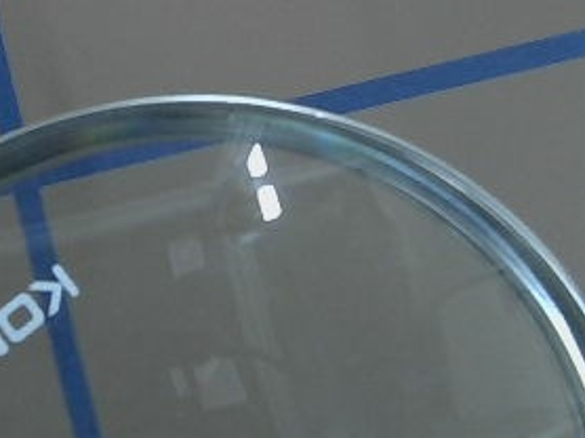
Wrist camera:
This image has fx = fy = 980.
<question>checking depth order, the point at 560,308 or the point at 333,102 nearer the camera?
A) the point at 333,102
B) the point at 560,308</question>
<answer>B</answer>
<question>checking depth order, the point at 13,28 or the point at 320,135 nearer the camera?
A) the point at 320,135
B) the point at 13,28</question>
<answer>A</answer>
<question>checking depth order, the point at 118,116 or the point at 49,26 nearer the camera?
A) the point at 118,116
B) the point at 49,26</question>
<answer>A</answer>
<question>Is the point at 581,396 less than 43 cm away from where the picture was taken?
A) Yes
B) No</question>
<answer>A</answer>
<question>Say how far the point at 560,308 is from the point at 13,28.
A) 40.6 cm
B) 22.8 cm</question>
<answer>B</answer>
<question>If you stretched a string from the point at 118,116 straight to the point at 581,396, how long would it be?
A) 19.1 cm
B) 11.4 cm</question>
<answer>B</answer>
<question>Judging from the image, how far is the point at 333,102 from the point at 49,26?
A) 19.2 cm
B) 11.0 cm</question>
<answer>B</answer>
